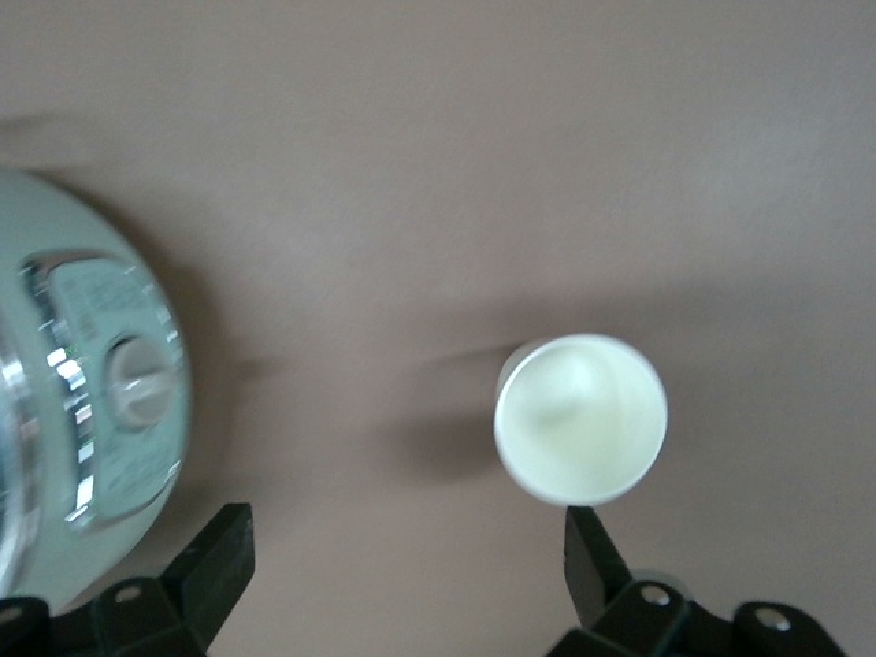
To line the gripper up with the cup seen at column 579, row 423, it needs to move 9.1 centimeters to the right.
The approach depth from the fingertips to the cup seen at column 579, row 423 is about 15.1 centimeters.
